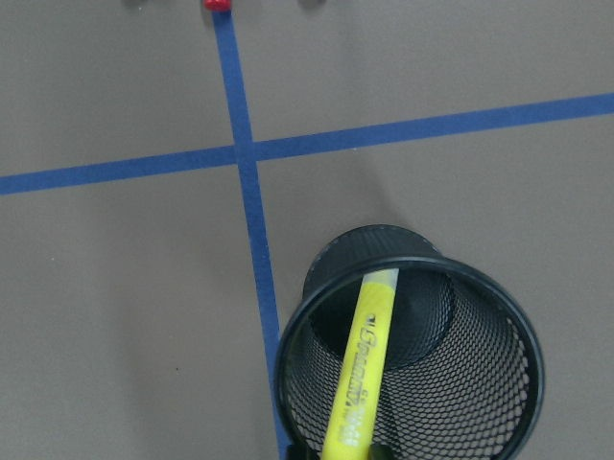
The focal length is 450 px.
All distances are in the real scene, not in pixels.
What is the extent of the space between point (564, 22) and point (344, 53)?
4.25 inches

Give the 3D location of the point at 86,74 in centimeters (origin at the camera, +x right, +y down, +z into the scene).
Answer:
(-11.5, -8.3, 23.3)

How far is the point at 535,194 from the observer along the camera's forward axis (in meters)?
0.229

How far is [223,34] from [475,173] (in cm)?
14.7

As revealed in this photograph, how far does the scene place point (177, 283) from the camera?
0.247 meters

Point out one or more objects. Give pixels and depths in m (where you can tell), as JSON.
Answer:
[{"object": "yellow pen", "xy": [364, 363], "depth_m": 0.169}, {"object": "black mesh cup", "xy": [484, 379]}]

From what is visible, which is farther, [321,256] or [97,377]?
[97,377]

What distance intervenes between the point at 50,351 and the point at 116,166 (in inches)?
4.57

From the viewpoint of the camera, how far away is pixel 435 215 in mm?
234

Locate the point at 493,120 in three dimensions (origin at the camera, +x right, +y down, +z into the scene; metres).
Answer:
(0.094, -0.057, 0.225)

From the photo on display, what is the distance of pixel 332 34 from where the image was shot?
22.3cm

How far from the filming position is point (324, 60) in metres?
0.226

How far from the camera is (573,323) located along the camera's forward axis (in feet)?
0.781

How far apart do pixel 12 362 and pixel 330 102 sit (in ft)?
0.775

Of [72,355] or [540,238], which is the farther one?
[72,355]

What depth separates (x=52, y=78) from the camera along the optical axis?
0.769ft

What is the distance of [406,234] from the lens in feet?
0.733
